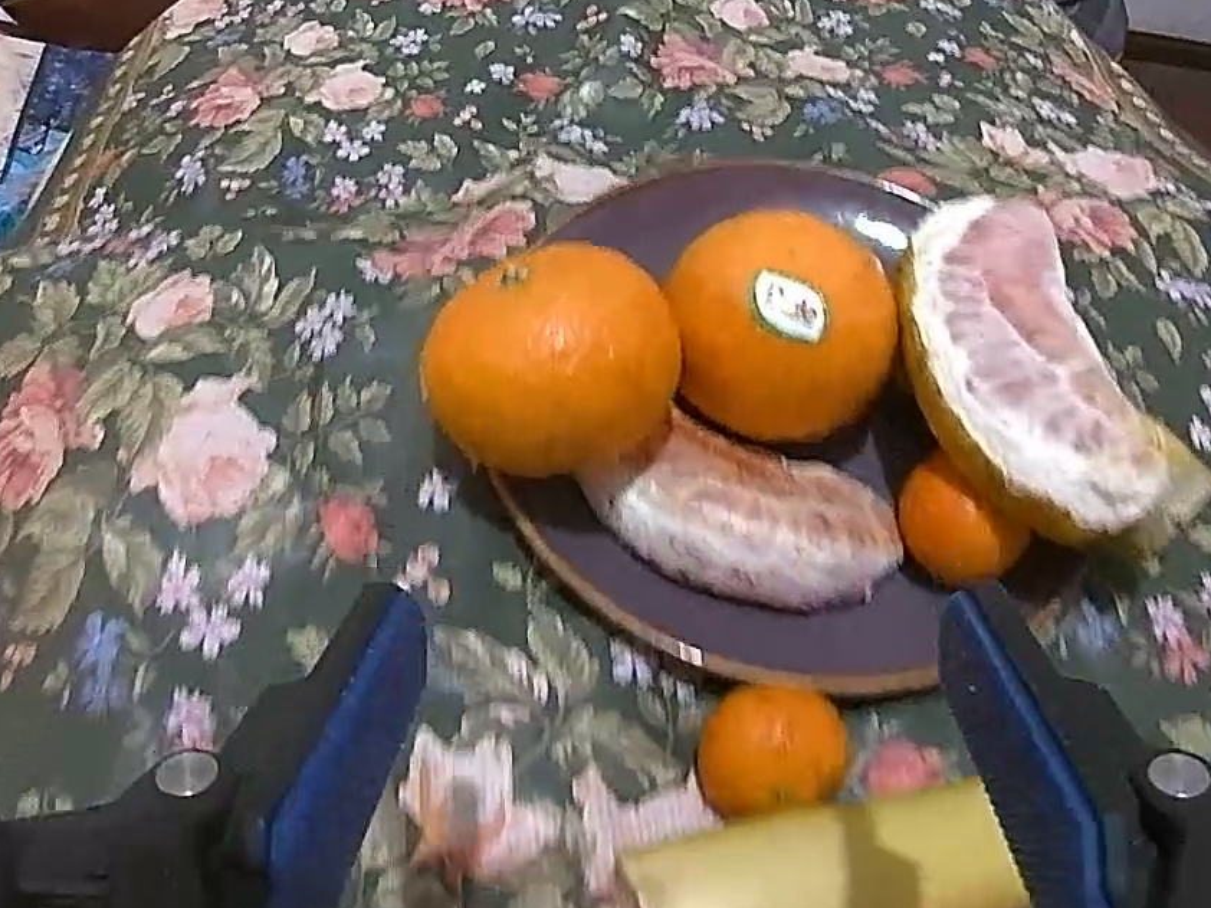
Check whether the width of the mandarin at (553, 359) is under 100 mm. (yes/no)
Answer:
Yes
